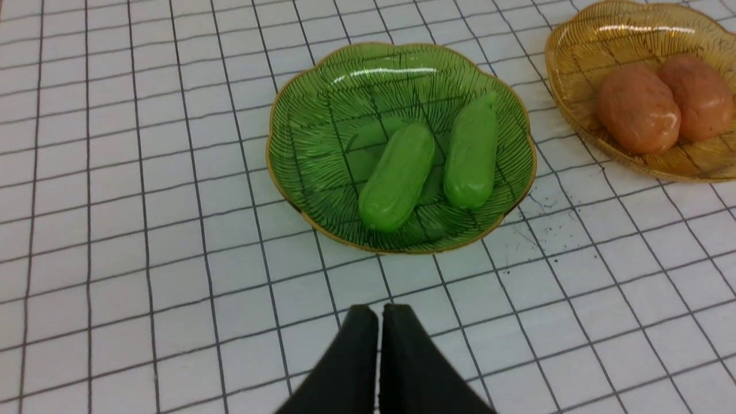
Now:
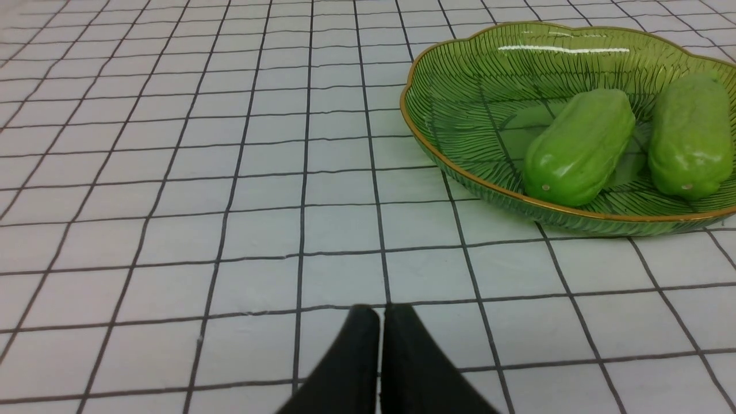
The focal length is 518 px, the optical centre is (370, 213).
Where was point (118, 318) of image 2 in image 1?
[93, 372]
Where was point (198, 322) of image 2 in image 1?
[150, 365]
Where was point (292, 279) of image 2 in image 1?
[208, 319]
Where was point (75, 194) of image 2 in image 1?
[19, 268]
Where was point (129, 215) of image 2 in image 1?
[72, 283]
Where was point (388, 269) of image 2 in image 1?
[275, 298]
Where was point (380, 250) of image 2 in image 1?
[268, 283]
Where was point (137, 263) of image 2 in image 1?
[92, 325]
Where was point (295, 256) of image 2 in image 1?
[208, 299]
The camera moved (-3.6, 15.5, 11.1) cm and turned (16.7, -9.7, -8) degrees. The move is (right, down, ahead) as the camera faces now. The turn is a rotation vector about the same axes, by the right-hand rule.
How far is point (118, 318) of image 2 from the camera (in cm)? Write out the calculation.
In image 1: (93, 372)
Lens distortion: small
Corrected for the turn = (93, 372) rotated by (-16.7, 9.7, 8) degrees = (140, 498)
Parallax in y = 498 − 318 = 180 px
Pixels from centre = 498 − 213 = 285 px
Depth = (focal length × move down − pixels from centre × move ahead) / parallax = (518 × 15.5 − 285 × 11.1) / 180 = (8029 − 3163.5) / 180 = 4865.5 / 180 = 27.0 cm
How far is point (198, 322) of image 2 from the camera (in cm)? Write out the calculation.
In image 1: (150, 365)
Lens distortion: small
Corrected for the turn = (150, 365) rotated by (-16.7, 9.7, 8) degrees = (196, 503)
Parallax in y = 503 − 322 = 181 px
Pixels from centre = 503 − 213 = 290 px
Depth = (focal length × move down − pixels from centre × move ahead) / parallax = (518 × 15.5 − 290 × 11.1) / 181 = (8029 − 3219) / 181 = 4810 / 181 = 26.6 cm
